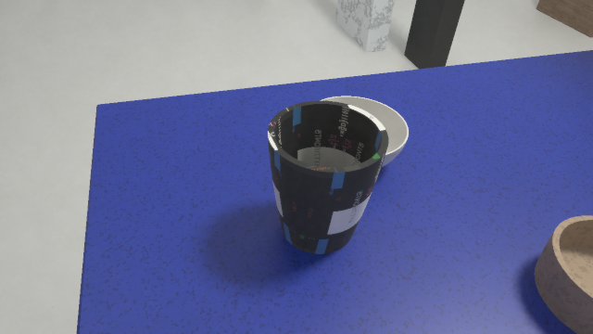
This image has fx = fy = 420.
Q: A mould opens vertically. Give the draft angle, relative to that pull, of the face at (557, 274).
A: 1°
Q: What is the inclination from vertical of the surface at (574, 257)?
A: 90°
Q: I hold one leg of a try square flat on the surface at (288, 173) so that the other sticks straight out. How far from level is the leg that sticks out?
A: 4°
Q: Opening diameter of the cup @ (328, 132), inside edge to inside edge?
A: 6.2 cm
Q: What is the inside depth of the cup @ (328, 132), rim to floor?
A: 7.5 cm
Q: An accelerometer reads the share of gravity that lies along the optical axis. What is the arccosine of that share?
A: 50°
